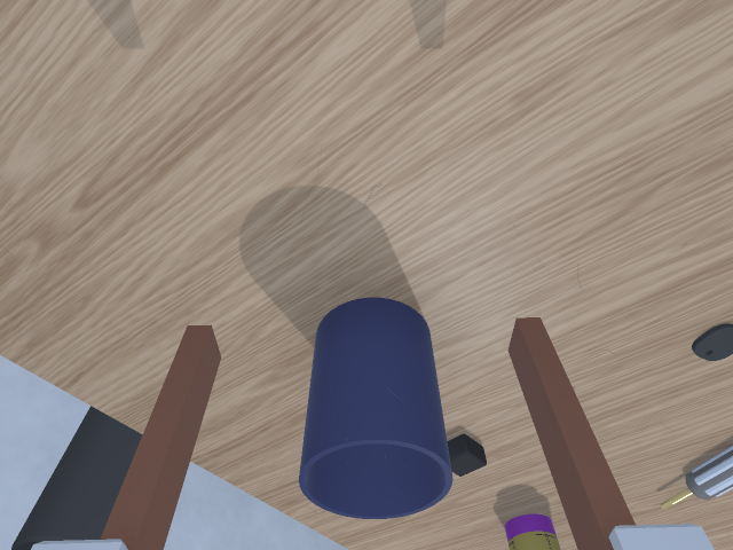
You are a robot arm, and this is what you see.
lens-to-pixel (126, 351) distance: 0.288 metres
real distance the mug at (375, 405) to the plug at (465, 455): 0.161 metres
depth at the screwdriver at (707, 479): 0.355 metres
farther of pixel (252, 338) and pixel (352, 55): Pixel (252, 338)
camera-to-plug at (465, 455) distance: 0.330 metres
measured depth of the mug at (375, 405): 0.203 metres
